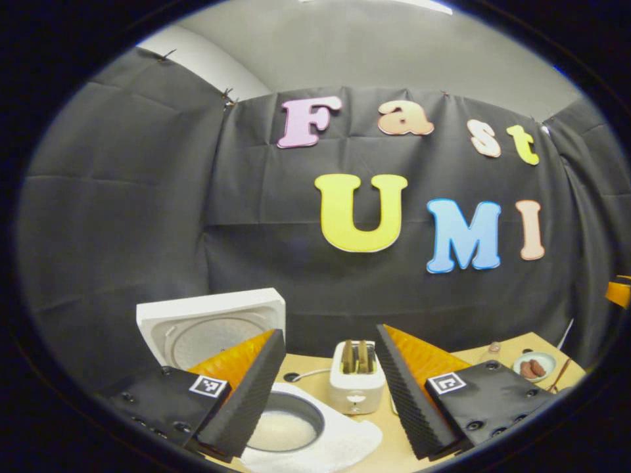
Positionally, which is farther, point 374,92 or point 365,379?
point 374,92

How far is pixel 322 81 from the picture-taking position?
71.46 inches

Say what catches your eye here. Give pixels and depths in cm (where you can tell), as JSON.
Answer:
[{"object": "white toaster", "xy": [356, 378], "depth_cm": 38.5}, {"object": "white rice cooker", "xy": [325, 447]}]

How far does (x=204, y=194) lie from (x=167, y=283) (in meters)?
0.50

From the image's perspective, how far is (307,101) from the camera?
2.885ft

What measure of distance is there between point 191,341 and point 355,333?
0.72 metres

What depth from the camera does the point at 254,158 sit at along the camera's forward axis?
2.970 feet

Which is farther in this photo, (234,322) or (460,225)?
(460,225)

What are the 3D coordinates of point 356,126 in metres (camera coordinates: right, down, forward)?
(0.180, -0.572, 0.822)

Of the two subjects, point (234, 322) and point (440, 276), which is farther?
point (440, 276)

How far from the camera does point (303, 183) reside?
2.806 feet

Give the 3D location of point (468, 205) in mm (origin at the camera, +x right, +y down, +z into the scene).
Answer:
(641, -154, 704)

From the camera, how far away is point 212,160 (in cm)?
93.2

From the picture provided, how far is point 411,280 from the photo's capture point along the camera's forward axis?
0.75m

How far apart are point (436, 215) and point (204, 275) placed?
41.96 inches

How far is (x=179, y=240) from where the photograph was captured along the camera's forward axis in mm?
753

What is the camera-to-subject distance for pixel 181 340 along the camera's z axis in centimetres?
23.4

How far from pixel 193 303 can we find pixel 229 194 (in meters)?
0.76
